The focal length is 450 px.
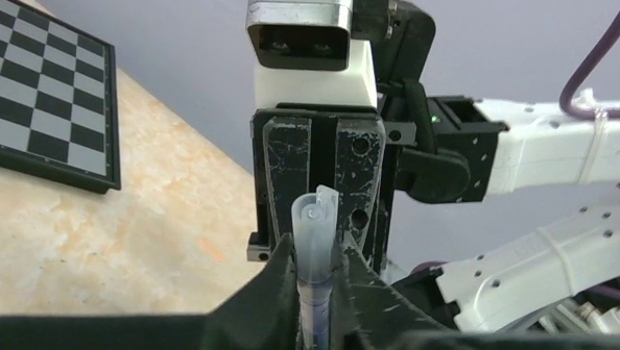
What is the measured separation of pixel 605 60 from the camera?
59.0 cm

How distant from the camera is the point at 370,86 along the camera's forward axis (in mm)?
217

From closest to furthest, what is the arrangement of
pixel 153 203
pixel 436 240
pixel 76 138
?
pixel 76 138 → pixel 153 203 → pixel 436 240

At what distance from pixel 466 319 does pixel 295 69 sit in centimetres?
28.8

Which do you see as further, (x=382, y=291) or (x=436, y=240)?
(x=436, y=240)

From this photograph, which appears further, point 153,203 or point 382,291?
point 153,203

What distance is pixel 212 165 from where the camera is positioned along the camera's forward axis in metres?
0.64

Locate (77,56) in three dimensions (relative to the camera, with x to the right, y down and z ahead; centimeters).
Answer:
(-29.9, -15.2, 58.5)

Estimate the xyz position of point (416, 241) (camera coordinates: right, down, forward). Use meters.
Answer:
(0.180, 0.112, 0.756)

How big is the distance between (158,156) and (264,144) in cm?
40.6

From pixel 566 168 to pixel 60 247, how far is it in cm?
41.0

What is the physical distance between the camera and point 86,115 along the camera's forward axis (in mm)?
507

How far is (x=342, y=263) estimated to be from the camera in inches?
4.36

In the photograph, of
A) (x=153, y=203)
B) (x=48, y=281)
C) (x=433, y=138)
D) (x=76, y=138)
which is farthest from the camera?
(x=153, y=203)

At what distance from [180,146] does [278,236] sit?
0.45 meters

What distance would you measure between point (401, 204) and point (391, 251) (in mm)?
88

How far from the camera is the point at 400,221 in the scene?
2.465ft

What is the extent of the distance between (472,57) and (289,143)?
1.668 ft

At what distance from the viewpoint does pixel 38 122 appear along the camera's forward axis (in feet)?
1.47

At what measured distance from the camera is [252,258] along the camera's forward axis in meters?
0.26

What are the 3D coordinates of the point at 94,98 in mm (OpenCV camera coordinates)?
(-256, -91, 541)

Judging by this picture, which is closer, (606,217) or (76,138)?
(606,217)

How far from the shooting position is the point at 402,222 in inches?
29.59
